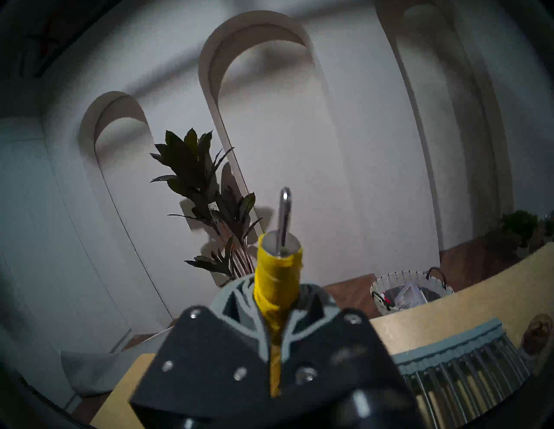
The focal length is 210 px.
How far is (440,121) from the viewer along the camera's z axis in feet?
4.544

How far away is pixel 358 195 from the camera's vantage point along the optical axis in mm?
1451

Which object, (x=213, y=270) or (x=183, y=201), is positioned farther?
(x=183, y=201)

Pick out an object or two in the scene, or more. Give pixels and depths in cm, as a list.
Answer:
- grey slatted rack (449, 374): 20.0 cm
- woven basket (410, 293): 109.1 cm

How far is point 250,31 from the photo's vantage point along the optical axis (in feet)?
4.531

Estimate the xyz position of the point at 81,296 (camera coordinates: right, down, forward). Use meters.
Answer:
(-1.760, 0.749, 1.605)

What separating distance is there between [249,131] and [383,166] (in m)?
0.992

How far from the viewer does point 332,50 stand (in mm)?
1203

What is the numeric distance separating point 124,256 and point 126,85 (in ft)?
4.833

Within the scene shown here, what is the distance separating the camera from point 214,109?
1.483 m

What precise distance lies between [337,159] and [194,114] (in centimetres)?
107.3

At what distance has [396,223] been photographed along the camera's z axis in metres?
1.431

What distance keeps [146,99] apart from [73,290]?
1755 mm

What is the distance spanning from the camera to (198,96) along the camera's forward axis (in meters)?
1.364

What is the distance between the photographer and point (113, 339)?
176.1 cm

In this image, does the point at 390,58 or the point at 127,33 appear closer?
the point at 390,58

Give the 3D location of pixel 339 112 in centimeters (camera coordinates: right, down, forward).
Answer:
(41.9, -65.9, 129.7)
